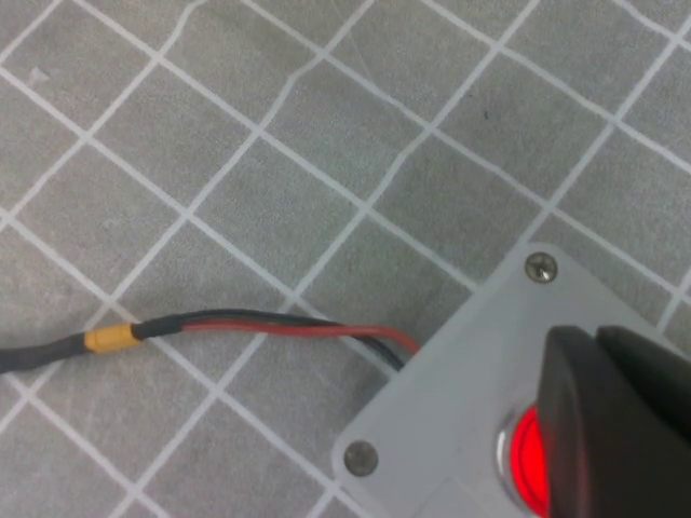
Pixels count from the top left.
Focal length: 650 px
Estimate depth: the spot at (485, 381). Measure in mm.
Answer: Depth: 148 mm.
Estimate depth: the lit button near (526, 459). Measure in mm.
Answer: Depth: 133 mm.
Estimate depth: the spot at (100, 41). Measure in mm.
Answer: Depth: 251 mm.
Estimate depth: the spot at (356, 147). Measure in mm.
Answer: Depth: 234 mm.
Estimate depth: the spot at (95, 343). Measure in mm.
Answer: Depth: 216 mm.
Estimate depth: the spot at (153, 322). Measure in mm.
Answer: Depth: 217 mm.
